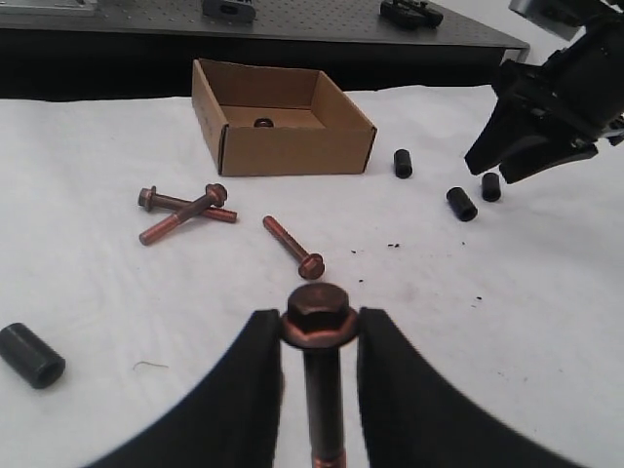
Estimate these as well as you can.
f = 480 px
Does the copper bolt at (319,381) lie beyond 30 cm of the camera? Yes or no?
no
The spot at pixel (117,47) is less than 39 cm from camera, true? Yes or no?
no
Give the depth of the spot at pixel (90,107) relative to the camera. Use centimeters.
~47.8 cm
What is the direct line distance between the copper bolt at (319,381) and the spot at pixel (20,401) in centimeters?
~18.7 cm
